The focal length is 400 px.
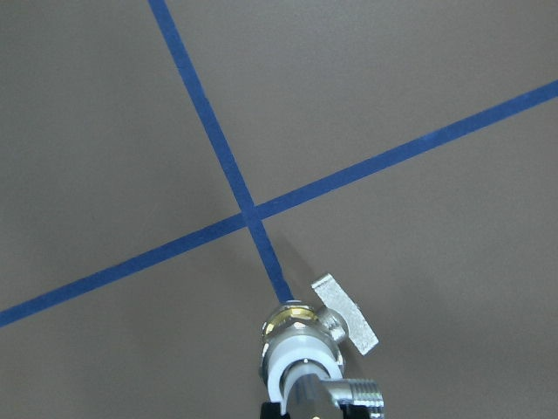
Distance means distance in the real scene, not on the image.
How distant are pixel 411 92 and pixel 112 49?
0.199 m

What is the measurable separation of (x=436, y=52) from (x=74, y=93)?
0.239 m

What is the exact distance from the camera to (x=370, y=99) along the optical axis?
0.262 metres

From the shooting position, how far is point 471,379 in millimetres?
270

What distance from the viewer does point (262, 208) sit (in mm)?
268

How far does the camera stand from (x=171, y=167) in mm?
269

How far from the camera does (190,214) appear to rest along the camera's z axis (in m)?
0.270

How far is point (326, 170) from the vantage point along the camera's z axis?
0.266 meters

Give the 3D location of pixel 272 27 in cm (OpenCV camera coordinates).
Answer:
(-0.5, -11.8, 26.2)

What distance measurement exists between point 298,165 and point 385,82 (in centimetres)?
7.8

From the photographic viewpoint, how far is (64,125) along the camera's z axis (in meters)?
0.270

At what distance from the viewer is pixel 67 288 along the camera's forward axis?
276 millimetres

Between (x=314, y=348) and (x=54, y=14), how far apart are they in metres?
0.267

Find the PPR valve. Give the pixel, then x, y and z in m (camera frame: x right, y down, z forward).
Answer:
(301, 335), at (0.011, 0.064, 0.203)

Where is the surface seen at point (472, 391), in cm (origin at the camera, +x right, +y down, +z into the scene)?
(13.1, 12.4, 27.1)

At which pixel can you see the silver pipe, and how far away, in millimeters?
(336, 397), 152 millimeters
